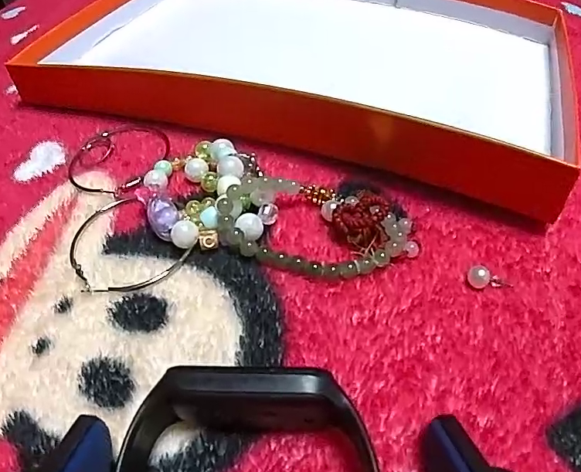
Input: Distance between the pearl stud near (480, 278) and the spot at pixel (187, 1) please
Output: ~31.0 centimeters.
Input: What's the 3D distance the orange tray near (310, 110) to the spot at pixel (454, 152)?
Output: ~5.7 centimeters.
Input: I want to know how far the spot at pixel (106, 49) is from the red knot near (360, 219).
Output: ~23.1 centimeters.
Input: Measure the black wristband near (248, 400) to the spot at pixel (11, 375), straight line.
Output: ~8.9 centimeters.
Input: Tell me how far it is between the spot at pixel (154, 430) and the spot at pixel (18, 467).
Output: ~4.9 centimeters.
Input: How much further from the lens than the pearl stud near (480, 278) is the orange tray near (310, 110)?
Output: ~2.6 centimeters.
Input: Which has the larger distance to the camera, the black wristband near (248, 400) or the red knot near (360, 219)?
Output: The red knot.
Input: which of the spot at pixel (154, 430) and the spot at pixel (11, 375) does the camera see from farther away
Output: The spot at pixel (11, 375).
